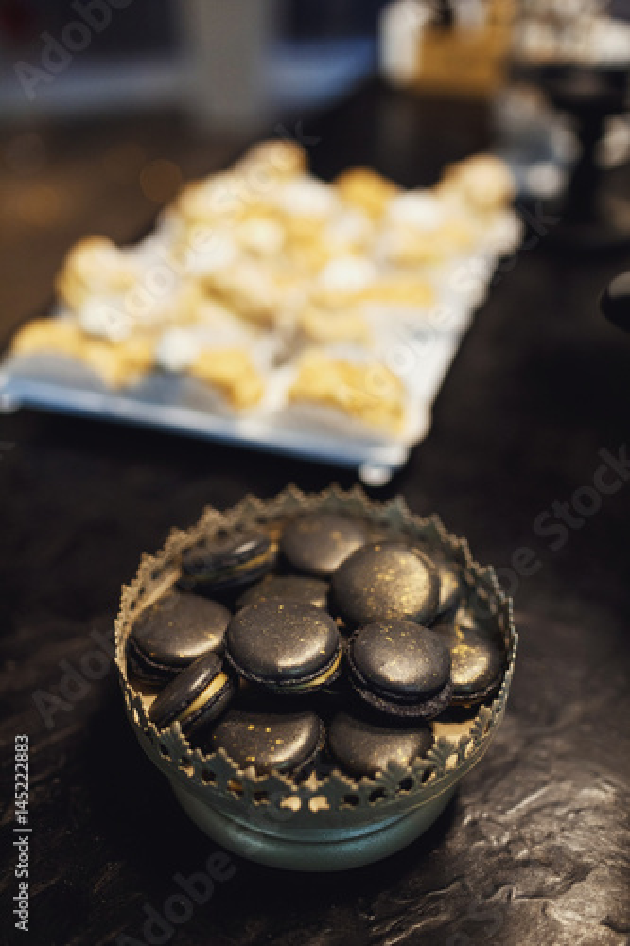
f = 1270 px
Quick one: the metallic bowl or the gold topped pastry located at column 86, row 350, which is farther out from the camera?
The gold topped pastry.

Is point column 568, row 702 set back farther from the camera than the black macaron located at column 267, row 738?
Yes.

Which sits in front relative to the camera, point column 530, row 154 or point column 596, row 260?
Point column 596, row 260.

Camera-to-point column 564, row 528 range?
Approximately 66.7 centimetres.

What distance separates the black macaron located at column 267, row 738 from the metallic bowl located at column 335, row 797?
Approximately 3.6 centimetres.

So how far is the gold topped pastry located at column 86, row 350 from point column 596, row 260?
Approximately 38.9 centimetres.

